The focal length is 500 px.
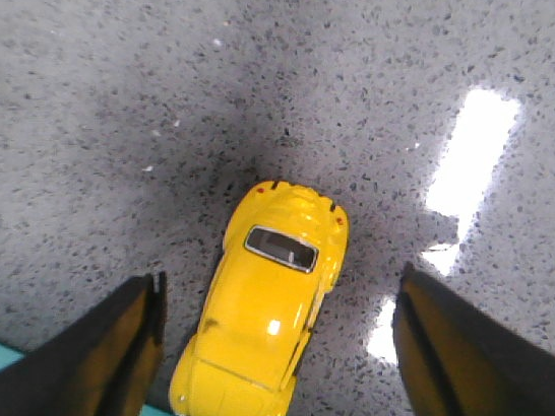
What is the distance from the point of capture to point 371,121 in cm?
20.1

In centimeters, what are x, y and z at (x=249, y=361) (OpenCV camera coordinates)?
(-1.0, 5.5, 17.9)

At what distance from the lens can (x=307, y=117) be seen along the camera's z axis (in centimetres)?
20.4

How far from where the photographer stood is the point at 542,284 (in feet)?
0.651

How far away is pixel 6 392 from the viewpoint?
69 mm

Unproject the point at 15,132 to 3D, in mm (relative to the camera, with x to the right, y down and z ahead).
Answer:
(-118, -34, 225)

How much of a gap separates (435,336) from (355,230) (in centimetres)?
11.3

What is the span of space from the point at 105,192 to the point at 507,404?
0.617 feet

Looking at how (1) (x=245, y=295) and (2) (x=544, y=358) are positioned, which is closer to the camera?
(2) (x=544, y=358)

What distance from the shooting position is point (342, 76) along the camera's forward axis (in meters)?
0.200

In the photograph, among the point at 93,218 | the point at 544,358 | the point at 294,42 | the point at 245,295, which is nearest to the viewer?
the point at 544,358

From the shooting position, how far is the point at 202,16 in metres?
0.206

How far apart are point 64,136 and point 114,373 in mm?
159

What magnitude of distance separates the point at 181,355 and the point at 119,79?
12.5 cm

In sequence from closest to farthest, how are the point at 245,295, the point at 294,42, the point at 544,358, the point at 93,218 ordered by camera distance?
the point at 544,358
the point at 245,295
the point at 294,42
the point at 93,218

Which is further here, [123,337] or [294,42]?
[294,42]

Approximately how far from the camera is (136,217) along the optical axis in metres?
0.221

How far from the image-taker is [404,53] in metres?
0.196

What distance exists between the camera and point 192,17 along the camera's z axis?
20.7 centimetres

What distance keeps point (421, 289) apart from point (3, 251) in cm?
20.3

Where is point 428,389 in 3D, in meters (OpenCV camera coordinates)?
(0.029, 0.034, 0.097)

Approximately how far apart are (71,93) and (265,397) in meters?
0.151

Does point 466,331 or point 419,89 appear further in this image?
point 419,89
